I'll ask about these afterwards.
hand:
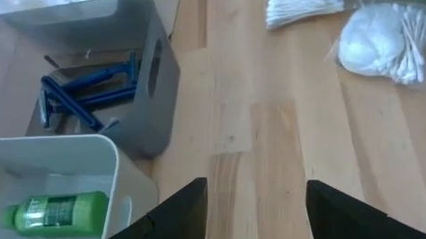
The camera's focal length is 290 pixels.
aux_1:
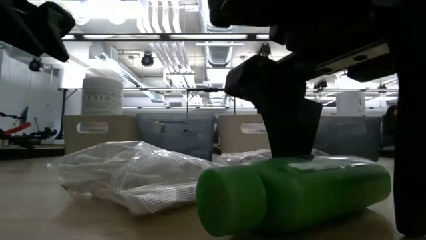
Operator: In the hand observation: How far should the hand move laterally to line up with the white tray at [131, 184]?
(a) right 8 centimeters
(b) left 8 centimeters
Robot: b
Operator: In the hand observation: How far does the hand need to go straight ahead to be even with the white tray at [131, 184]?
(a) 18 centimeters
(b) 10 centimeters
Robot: b
